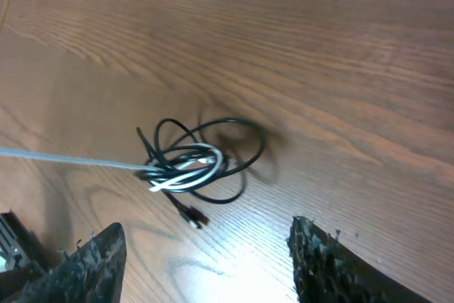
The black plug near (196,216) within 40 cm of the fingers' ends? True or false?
true
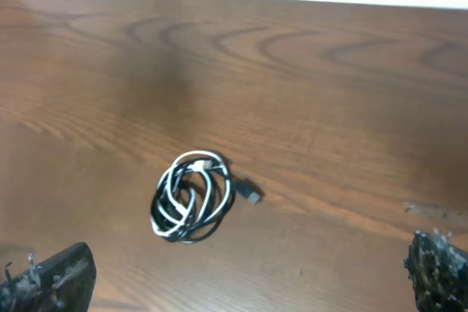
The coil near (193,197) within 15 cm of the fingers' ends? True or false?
false
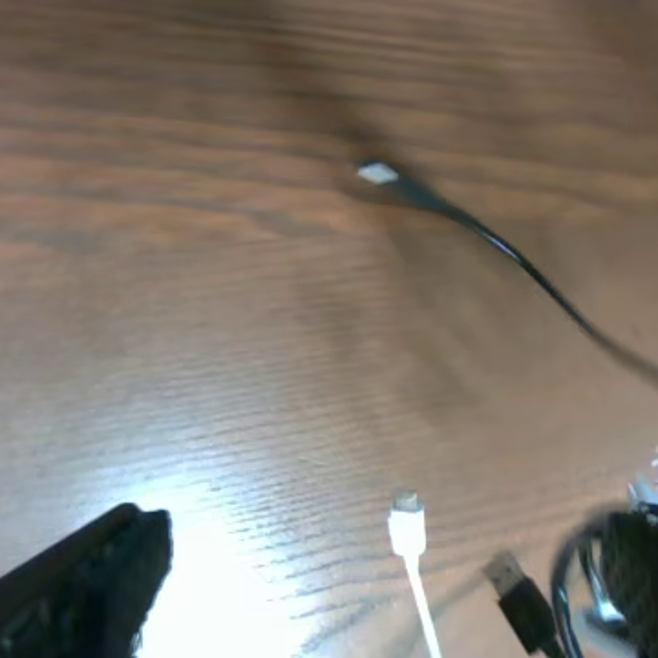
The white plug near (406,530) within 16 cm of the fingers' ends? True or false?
false
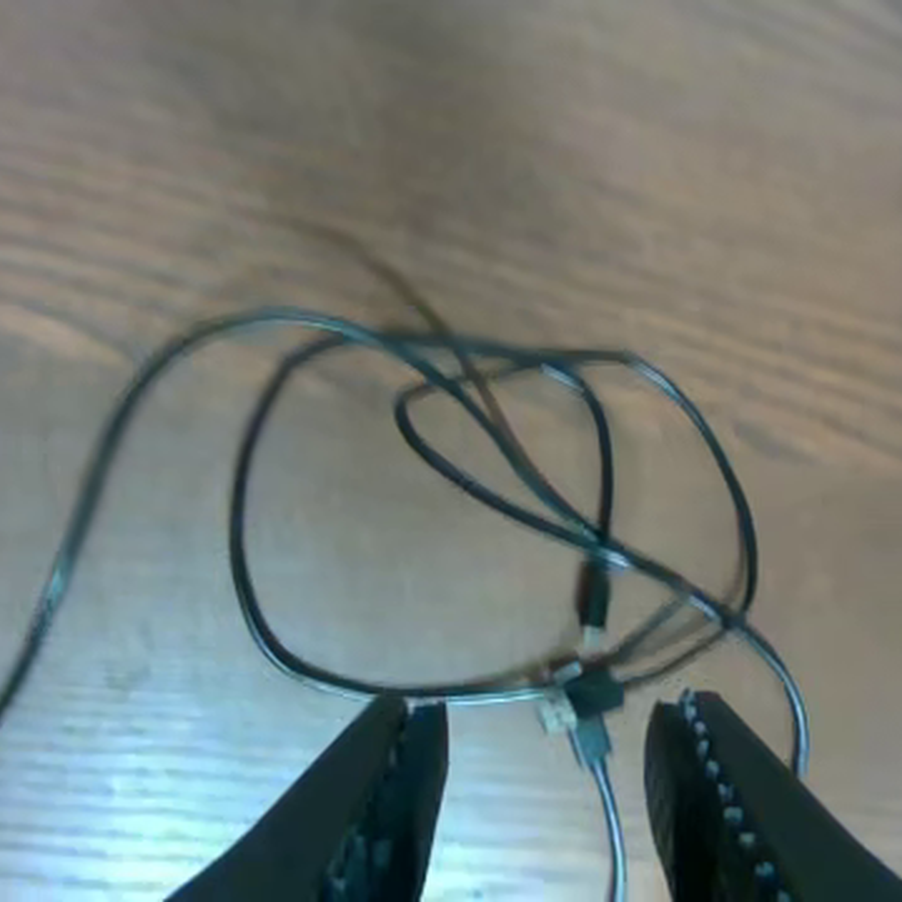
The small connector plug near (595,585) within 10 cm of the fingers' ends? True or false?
false
